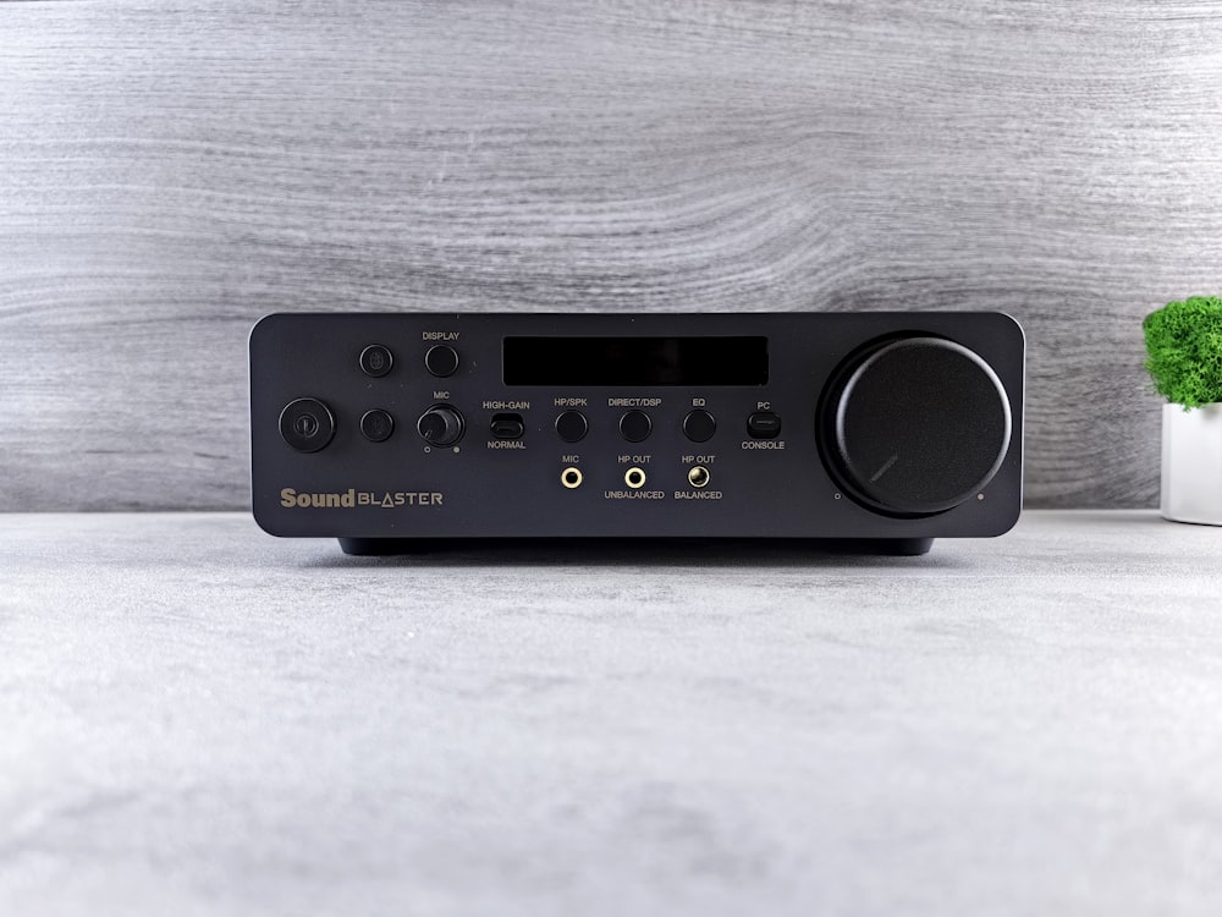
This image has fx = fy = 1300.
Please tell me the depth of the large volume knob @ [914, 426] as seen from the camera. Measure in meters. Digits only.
0.38
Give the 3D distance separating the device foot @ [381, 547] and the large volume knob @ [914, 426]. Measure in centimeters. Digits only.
17
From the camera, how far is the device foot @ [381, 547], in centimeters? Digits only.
42
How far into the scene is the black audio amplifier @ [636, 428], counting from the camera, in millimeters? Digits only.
385
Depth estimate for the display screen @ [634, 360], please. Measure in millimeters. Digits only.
388
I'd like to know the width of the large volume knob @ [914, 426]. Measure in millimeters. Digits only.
55
